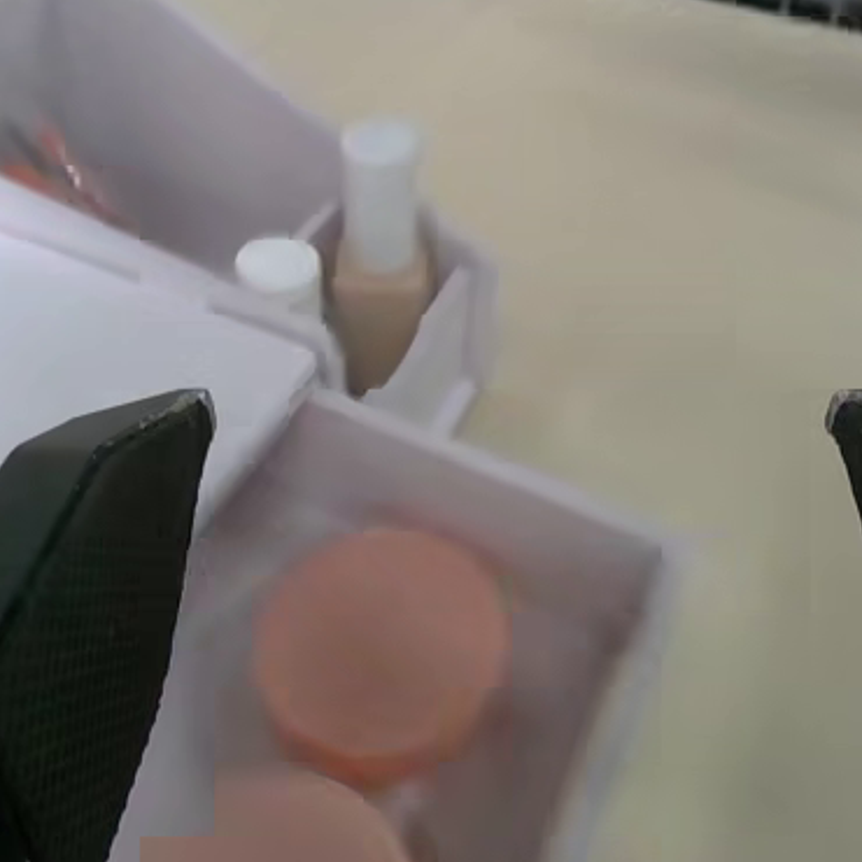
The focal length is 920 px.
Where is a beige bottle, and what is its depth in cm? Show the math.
Pixel: (383, 269)
Edges: (336, 257), (427, 257)
Size in the image = 427 - 336 = 91 px
True size ≈ 3.2 cm
Distance = focal length * true size / size in the image = 920 * 3.2 / 91 = 32.4 cm
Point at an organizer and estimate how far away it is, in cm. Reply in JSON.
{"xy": [52, 31], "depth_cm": 33.2}
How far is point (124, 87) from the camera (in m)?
0.338
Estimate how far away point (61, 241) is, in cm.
23.4
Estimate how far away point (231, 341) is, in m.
0.215
